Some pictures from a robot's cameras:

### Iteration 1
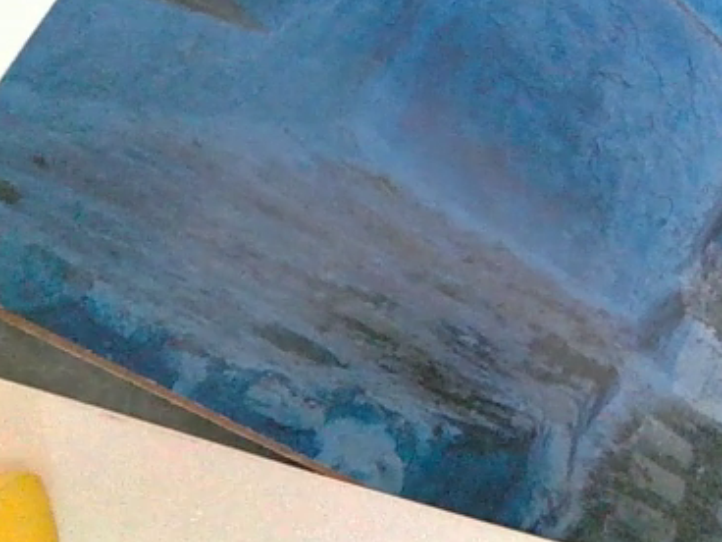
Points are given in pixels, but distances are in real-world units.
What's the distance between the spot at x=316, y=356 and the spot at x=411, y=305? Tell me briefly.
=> Approximately 15 millimetres.
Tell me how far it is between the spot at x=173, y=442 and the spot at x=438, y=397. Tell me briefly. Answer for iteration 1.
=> 37 millimetres or so.

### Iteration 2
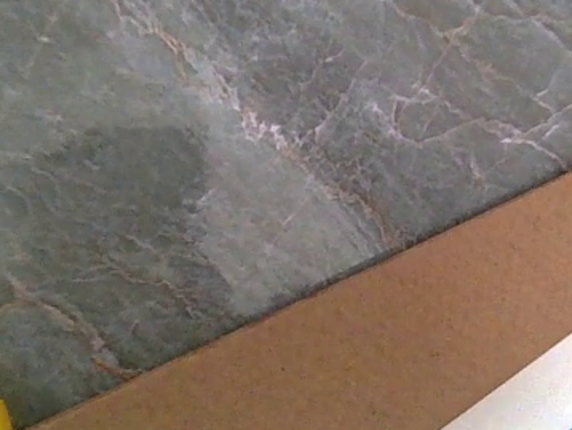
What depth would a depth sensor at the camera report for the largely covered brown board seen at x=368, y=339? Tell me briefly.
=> It's about 114 millimetres away.

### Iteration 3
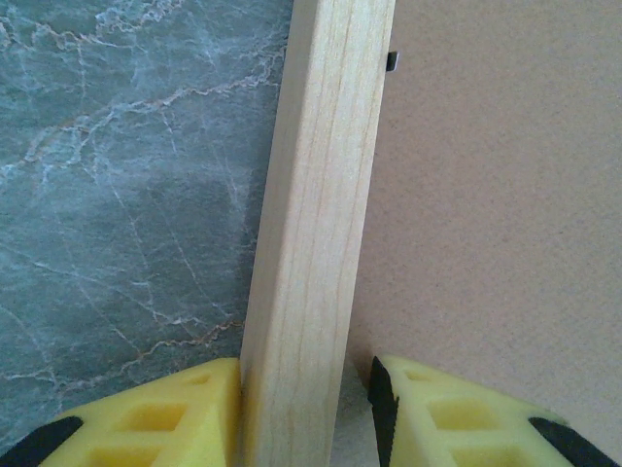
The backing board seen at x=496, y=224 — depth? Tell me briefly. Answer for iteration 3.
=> Close to 128 millimetres.
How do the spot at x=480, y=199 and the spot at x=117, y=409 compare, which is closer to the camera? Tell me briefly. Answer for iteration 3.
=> The spot at x=117, y=409 is in front.
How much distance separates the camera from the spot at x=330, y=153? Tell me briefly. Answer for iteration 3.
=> Close to 85 millimetres.
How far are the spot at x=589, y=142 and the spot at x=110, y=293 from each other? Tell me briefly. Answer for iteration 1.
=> Around 72 millimetres.
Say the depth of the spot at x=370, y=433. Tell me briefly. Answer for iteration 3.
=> 115 millimetres.
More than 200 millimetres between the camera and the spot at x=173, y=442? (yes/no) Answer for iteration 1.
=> No
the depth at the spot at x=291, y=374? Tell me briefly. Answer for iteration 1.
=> The spot at x=291, y=374 sits about 106 millimetres away.
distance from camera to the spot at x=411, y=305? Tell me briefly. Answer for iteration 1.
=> I'd say 110 millimetres.
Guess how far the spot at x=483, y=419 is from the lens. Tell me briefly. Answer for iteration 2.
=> Its depth is about 119 millimetres.
